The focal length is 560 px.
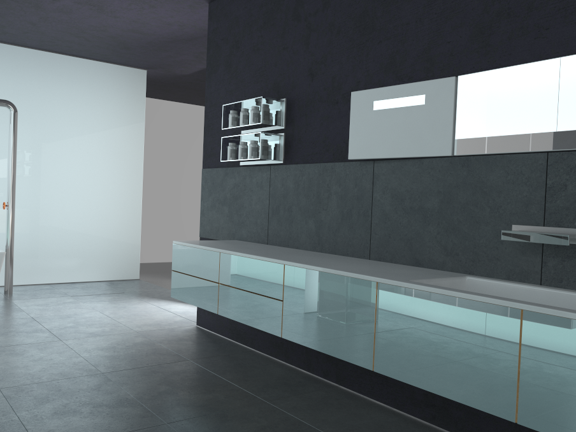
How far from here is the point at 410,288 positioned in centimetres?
312

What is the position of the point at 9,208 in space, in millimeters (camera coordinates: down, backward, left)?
(-116, -8306, 4033)

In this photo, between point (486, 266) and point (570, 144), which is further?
point (486, 266)

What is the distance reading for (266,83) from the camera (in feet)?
18.5

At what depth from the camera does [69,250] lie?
956cm

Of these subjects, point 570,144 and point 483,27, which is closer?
point 570,144

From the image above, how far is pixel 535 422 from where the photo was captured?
98.8 inches

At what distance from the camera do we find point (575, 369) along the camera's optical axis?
237 cm

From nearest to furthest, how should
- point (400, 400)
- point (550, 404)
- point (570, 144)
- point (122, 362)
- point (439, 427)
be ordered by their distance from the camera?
point (550, 404) < point (570, 144) < point (439, 427) < point (400, 400) < point (122, 362)

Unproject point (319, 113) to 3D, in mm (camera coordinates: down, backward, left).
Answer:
(-898, -4959, -278)

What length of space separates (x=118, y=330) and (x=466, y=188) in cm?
431

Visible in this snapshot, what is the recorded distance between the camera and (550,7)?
327 cm

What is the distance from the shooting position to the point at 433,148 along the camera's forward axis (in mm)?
3872

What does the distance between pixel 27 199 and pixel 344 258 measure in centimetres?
661

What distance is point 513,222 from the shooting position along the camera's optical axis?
3410 millimetres

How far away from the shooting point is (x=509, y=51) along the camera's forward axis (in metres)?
3.48

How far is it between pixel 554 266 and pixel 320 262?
1561 mm

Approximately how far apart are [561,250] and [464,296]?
769 mm

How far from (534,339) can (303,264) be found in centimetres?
171

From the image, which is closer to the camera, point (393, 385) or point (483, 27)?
point (483, 27)

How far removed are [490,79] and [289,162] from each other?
7.20ft

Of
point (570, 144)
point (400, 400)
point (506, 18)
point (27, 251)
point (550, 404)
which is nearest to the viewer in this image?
point (550, 404)

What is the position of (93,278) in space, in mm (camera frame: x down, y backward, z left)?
(1071, -9823, 3340)
